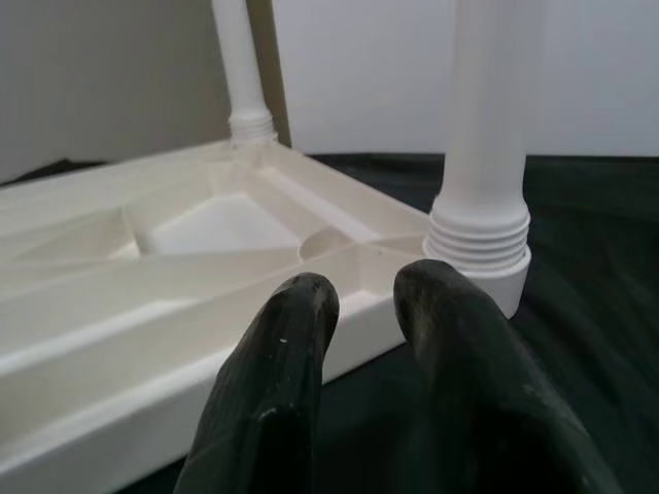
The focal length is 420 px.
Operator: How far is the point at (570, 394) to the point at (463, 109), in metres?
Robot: Estimated: 0.127 metres.
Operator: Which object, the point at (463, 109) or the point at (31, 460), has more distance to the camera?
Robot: That's the point at (463, 109).
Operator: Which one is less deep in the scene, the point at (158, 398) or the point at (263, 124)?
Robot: Looks like the point at (158, 398).
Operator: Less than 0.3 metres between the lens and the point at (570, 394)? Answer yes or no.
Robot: yes
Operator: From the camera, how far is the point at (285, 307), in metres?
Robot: It's 0.077 metres away.
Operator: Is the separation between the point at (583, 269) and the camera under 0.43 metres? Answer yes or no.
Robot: yes
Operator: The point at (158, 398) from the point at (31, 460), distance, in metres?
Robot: Looks like 0.039 metres.
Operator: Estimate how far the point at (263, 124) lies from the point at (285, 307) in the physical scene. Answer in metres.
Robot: I'd say 0.332 metres.
